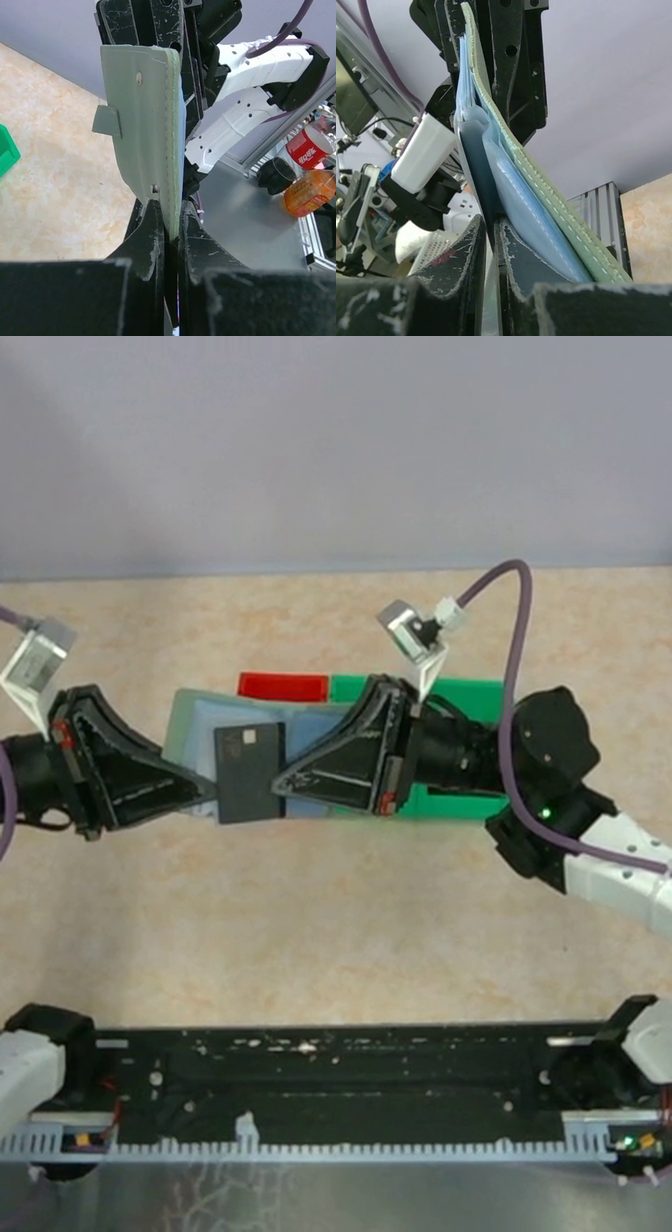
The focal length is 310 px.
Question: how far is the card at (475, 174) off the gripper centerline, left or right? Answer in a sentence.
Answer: It comes to 0.5 cm to the left.

